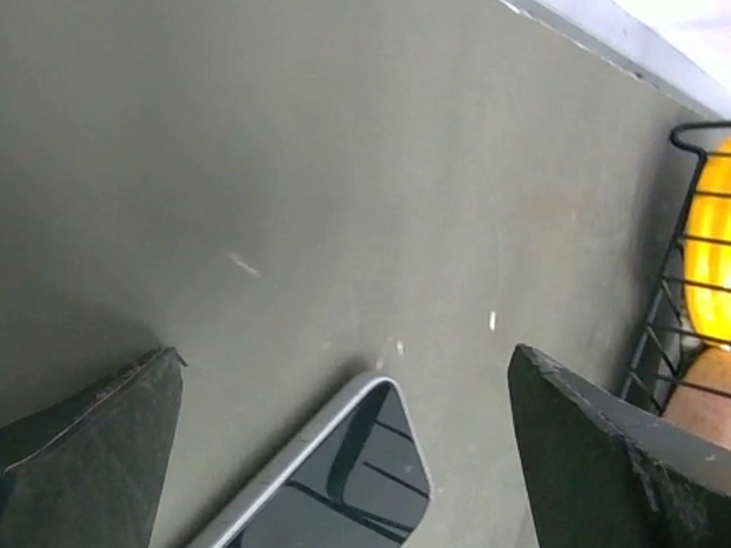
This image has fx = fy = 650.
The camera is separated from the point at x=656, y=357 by 39.5 centimetres.
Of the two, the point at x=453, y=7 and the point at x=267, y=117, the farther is the point at x=453, y=7.
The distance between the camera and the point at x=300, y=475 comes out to 18.3 centimetres.
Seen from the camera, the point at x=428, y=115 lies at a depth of 20.8 centimetres.
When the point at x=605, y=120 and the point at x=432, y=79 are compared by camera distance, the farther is the point at x=605, y=120.
